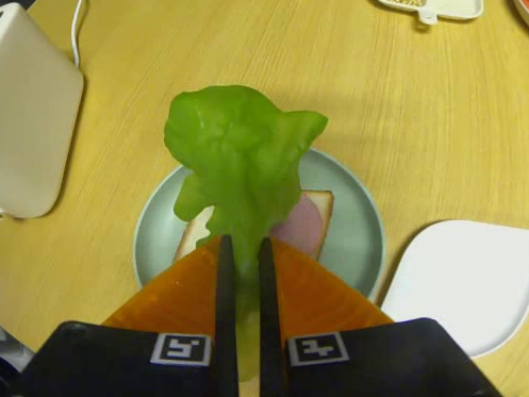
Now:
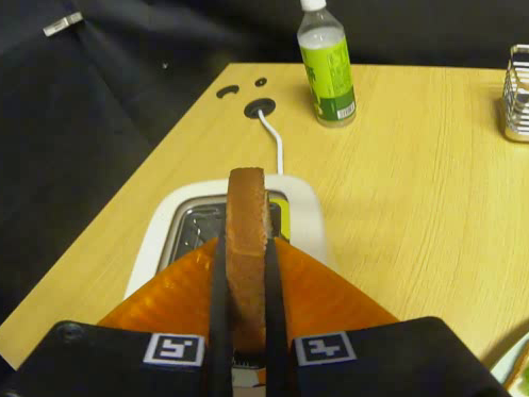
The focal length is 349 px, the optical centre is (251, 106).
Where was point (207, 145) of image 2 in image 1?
[46, 18]
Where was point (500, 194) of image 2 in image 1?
[228, 31]
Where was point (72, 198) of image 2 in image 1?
out of view
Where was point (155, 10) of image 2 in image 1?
out of view
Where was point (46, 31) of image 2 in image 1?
out of view
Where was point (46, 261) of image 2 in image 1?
out of view
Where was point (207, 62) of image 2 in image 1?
out of view
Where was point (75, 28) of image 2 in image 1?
out of view
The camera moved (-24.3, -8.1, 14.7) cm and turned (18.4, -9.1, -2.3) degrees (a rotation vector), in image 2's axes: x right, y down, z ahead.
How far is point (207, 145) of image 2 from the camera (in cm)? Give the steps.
Match in image 1: (46, 18)
Lens distortion: too large to triangulate
Depth ≈ 56.3 cm
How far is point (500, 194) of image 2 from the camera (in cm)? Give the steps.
Match in image 1: (228, 31)
Lens distortion: too large to triangulate
Depth ≈ 31.5 cm
